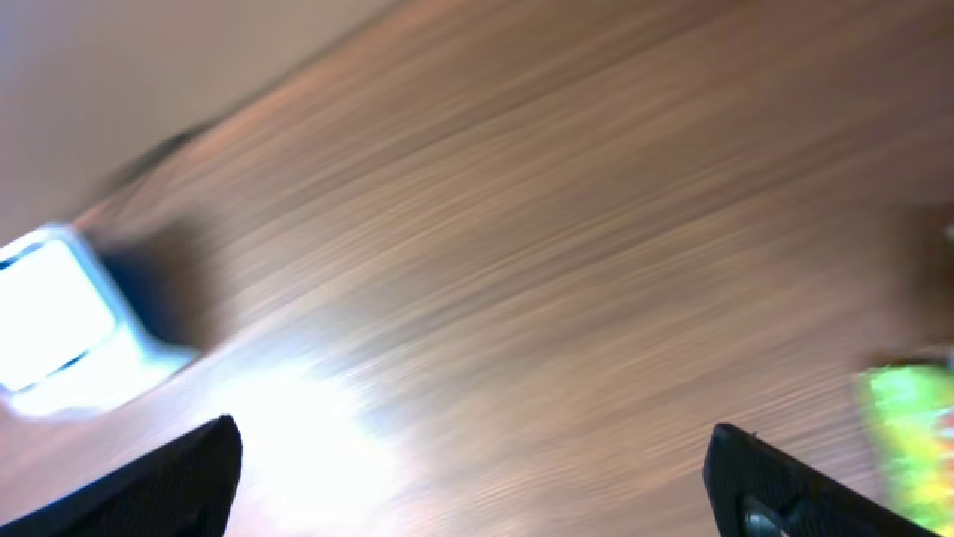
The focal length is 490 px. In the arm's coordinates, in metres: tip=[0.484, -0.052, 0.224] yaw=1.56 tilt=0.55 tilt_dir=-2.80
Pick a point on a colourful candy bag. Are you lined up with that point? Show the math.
Colourful candy bag: pixel (905, 393)
Going straight down, the gripper lands at: (546, 350)
Offset right in the picture ≈ 0.200 m
Offset up in the picture ≈ -0.017 m
Picture right, in the arm's axes = (cos(yaw), sin(yaw)) = (cos(1.56), sin(1.56)) = (0.011, 1.000)
Picture up, in the arm's axes = (-sin(yaw), cos(yaw)) = (-1.000, 0.011)
Move = offset right · picture right + offset up · picture up = 0.200 · (0.011, 1.000) + (-0.017) · (-1.000, 0.011) = (0.019, 0.200) m
New position = tip + move = (0.484, -0.052) + (0.019, 0.200) = (0.503, 0.148) m
Length of the move = √(0.019² + 0.200²) = 0.201 m
Lined up (within 0.02 m)? 0.201 ≥ 0.02, so no
